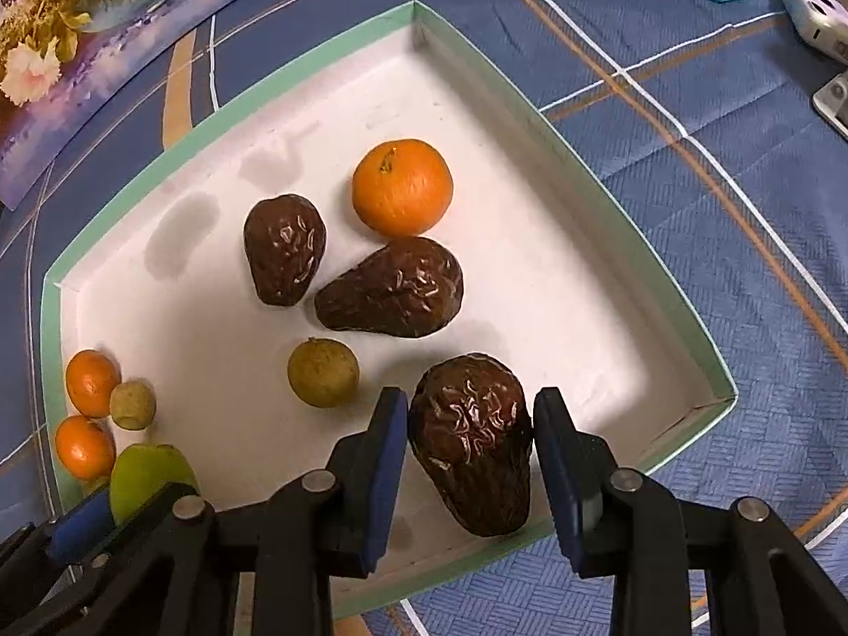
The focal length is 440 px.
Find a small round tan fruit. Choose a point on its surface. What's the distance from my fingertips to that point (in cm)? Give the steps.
Where the fingertips would meet: pixel (469, 408), depth ≈ 12.9 cm
Small round tan fruit: pixel (320, 369), depth ≈ 14.1 cm
Ahead = object depth - fingertip depth = 14.1 - 12.9 = 1.2 cm
Right of the fingertips ≈ -5.1 cm
Down from the fingertips ≈ -0.9 cm
Distance = sqrt(ahead^2 + right^2 + down^2) = sqrt(1.2^2 + (-5.1)^2 + (-0.9)^2) = 5.3 cm
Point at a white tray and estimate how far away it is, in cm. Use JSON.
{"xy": [568, 295], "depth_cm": 15.8}
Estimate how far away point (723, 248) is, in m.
0.154
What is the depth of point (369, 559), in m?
0.065
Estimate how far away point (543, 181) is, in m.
0.173
